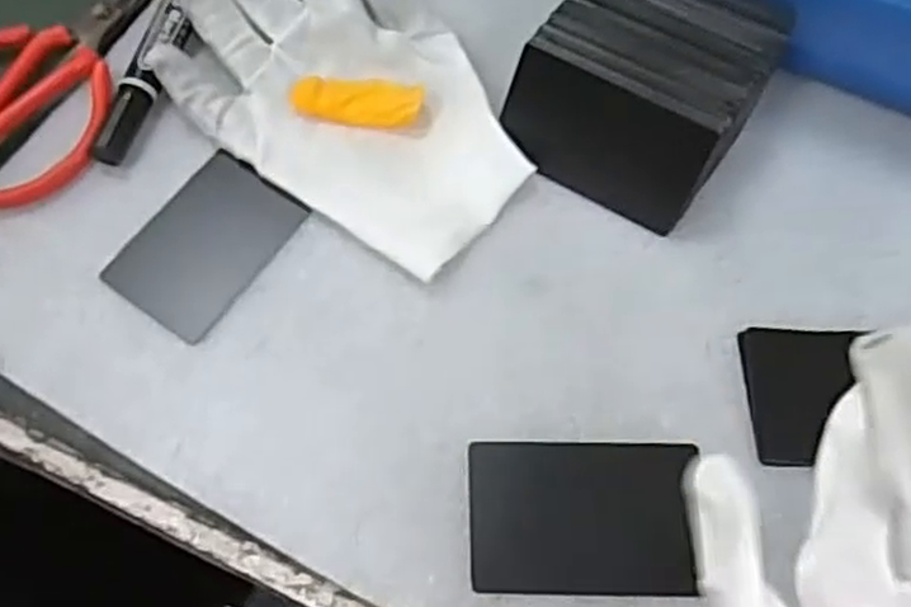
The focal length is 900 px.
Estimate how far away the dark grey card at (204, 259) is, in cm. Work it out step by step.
Opposite edges: (264, 180), (147, 315)
Physical span ≈ 7.5 cm
Span in the image = √((264 − 147)² + (315 − 180)²) = 179 px
Distance from the camera = focal length × physical span / span in the image = 900 × 7.5 / 179 = 37.7 cm
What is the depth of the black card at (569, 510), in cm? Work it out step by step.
Opposite edges: (468, 518), (688, 520)
Physical span ≈ 7.9 cm
Span in the image = √((688 − 468)² + (520 − 518)²) = 220 px
Distance from the camera = focal length × physical span / span in the image = 900 × 7.9 / 220 = 32.3 cm
